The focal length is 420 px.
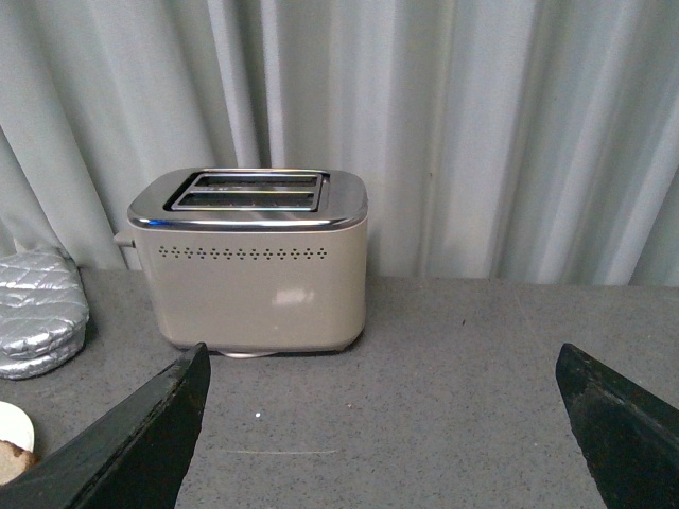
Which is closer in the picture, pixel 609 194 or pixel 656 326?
pixel 656 326

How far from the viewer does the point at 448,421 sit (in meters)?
0.422

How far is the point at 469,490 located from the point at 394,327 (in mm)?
224

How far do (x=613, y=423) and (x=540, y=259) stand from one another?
624 mm

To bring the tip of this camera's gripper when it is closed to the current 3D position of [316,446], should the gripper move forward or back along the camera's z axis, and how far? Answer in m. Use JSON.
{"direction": "forward", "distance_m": 0.297}

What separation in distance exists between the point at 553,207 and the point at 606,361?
8.81 inches

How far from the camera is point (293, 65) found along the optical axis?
0.543m

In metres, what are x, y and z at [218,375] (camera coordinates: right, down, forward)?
(-0.138, 0.132, 0.477)

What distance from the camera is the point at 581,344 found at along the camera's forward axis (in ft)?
1.710

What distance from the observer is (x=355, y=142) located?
597 millimetres

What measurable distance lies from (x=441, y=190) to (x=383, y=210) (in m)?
0.095

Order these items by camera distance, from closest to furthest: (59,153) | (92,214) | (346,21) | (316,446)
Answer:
(316,446), (346,21), (59,153), (92,214)

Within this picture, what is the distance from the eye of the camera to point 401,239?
2.134 feet

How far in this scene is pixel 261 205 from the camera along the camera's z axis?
17.20 inches

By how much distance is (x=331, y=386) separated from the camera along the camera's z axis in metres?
0.463

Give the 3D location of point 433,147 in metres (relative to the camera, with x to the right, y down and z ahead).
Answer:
(0.133, -0.159, 0.602)

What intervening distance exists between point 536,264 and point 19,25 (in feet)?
2.518

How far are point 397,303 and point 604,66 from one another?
1.267 ft

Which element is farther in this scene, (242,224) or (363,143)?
(363,143)

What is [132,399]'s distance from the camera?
77 mm

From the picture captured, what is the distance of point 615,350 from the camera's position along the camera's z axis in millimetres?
512

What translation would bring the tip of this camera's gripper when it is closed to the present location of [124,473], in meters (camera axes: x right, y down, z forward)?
(-0.042, 0.012, -0.034)

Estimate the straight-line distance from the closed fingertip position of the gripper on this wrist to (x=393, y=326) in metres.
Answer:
0.460

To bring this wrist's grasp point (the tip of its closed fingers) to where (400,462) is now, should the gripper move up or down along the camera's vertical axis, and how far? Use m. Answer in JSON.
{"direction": "down", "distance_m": 0.162}

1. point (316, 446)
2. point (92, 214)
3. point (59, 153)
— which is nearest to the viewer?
point (316, 446)

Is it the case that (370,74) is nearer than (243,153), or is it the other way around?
(370,74)

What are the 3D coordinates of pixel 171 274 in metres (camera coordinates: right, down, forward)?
(-0.176, 0.015, 0.439)
